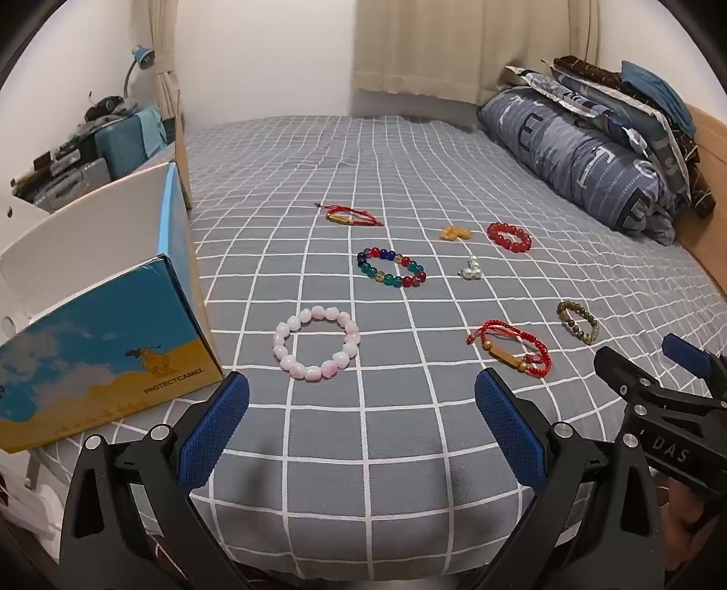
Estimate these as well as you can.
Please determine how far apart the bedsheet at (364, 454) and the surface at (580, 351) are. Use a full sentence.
The real-world distance between the bedsheet at (364, 454) and the surface at (580, 351) is approximately 23.1 cm.
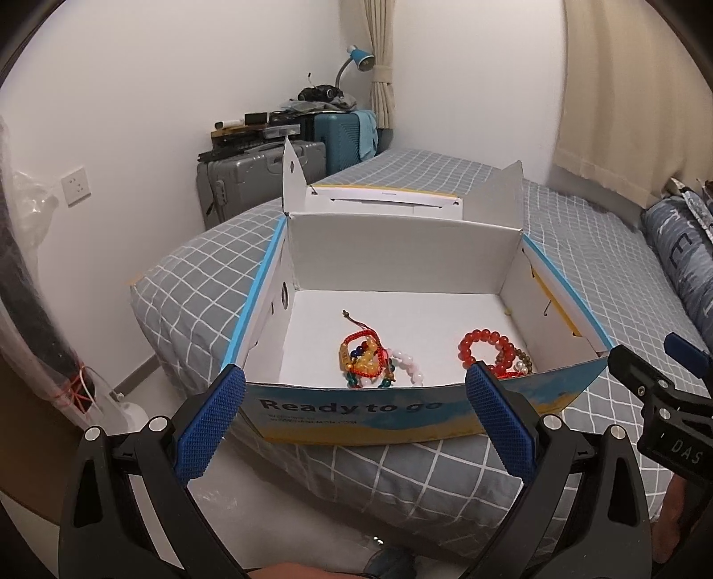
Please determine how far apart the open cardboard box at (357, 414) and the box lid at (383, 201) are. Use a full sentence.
The real-world distance between the open cardboard box at (357, 414) and the box lid at (383, 201) is approximately 46.3 cm.
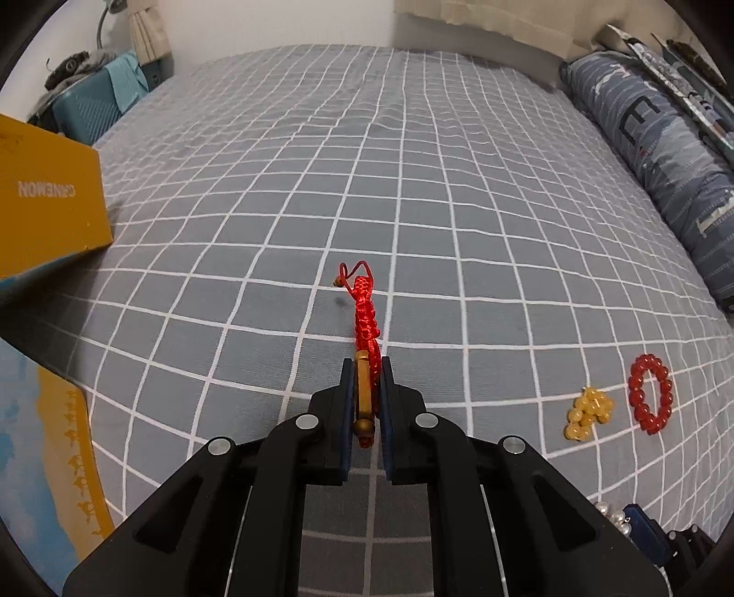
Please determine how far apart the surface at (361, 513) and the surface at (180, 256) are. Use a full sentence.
The real-world distance between the surface at (361, 513) and the surface at (180, 256) is approximately 22.2 cm.
